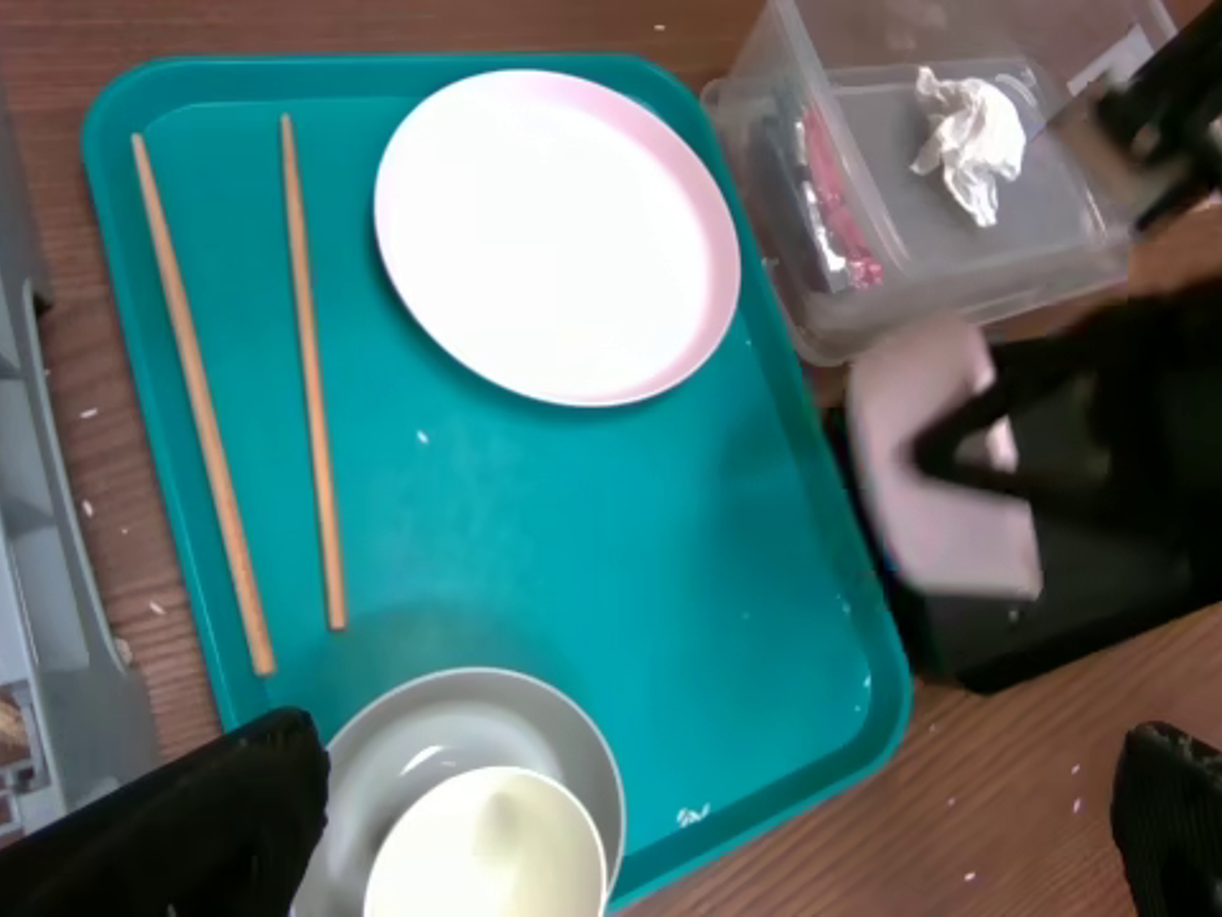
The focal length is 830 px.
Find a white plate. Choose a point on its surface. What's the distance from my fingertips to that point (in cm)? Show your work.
Where the fingertips would meet: at (714, 753), depth ≈ 9.5 cm
White plate: at (553, 217), depth ≈ 43.0 cm
Forward = object depth − fingertip depth = 43.0 − 9.5 = 33.5 cm
Right of the fingertips ≈ -8.7 cm
Down from the fingertips ≈ -16.0 cm
Distance = √(forward² + right² + down²) = √(33.5² + (-8.7)² + (-16.0)²) = 38.1 cm
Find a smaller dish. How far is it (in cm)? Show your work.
Pixel: (492, 852)
Edges: (385, 841), (599, 841)
Span in pixels = 599 − 385 = 214 px
Real span ≈ 6.8 cm
Depth = focal length × real span / span in pixels = 830 × 6.8 / 214 = 26.4 cm
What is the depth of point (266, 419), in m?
0.352
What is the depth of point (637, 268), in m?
0.443
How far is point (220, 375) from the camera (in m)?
0.349
